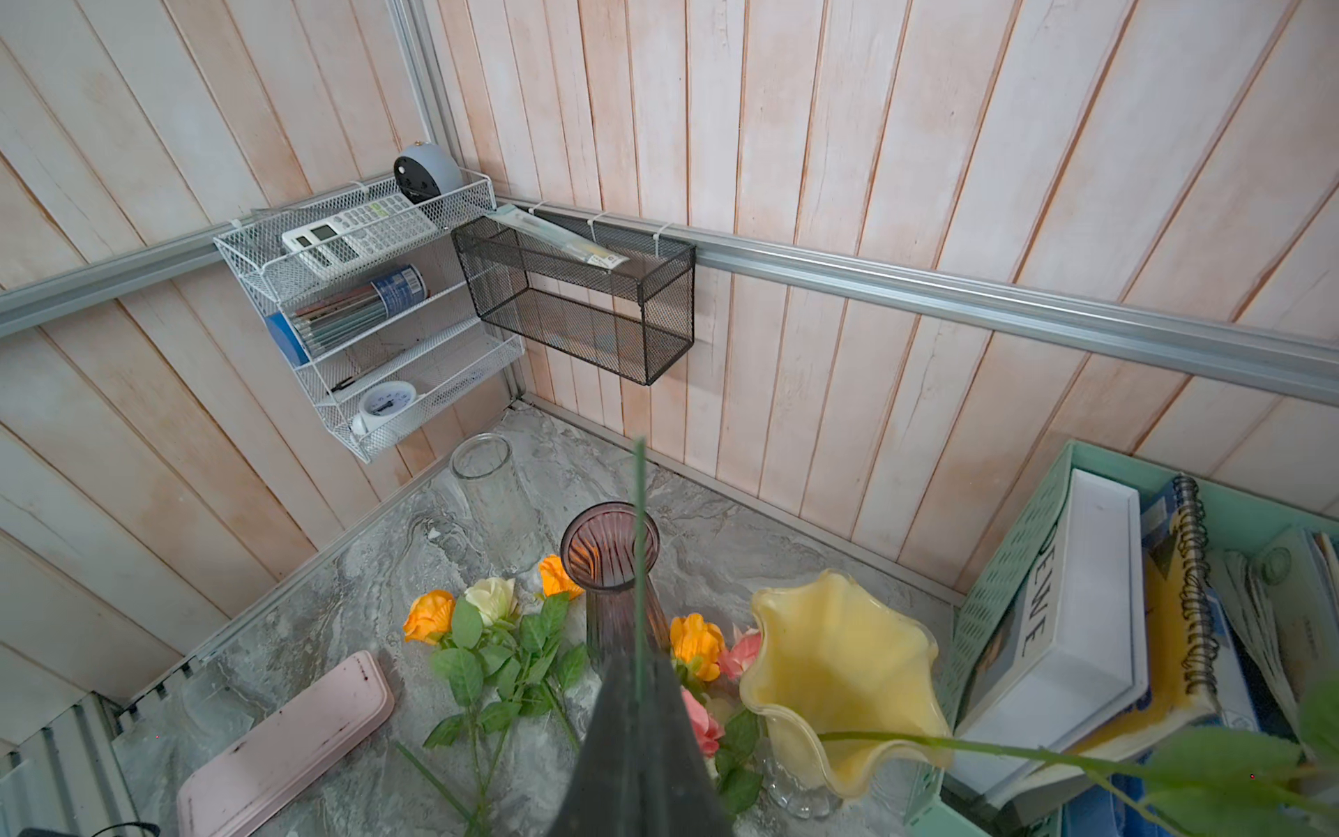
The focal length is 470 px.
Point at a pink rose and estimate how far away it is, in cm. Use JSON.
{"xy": [704, 730], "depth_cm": 7.0}
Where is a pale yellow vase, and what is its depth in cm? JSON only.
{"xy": [839, 675], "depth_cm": 40.4}
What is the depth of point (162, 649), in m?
0.64
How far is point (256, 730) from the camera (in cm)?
53.4
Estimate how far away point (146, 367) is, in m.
0.54
